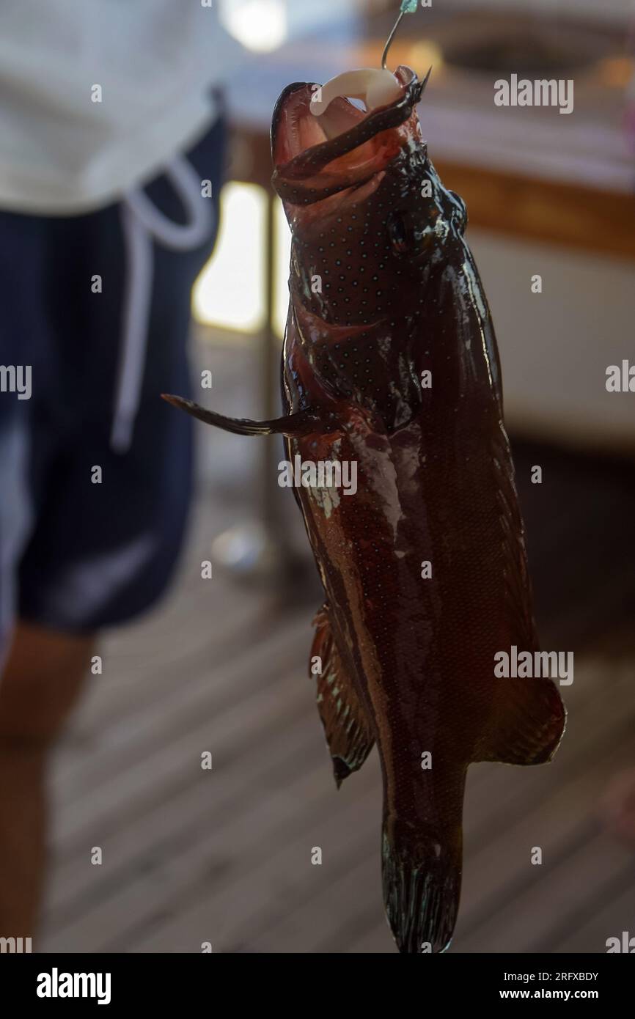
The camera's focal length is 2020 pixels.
Query: Estimate how far the spot at (301, 168) lies from the fish @ (410, 488) in the physical scene. Answer in a sentence.
Result: Measured point to point, the fish @ (410, 488) and the spot at (301, 168) are 5.3 inches apart.
Query: Distance from the spot at (463, 438) to the spot at (385, 271)? Answer in a sentence.
Result: Between the spot at (385, 271) and the spot at (463, 438), the distance is 3.0 inches.
Query: Tell me the distance from the viewpoint to the spot at (463, 438). Tell me briefly.
Result: The camera depth at the spot at (463, 438) is 31.8 inches.
Query: Tell me the distance from the viewpoint to the spot at (475, 531). Answer in a sentence.
Result: Relative to the camera, the spot at (475, 531) sits at a depth of 31.9 inches.
Query: What's the camera depth reading for the fish @ (410, 488)? Answer in a sentence.
Result: Seen from the camera, the fish @ (410, 488) lies at a depth of 32.1 inches.
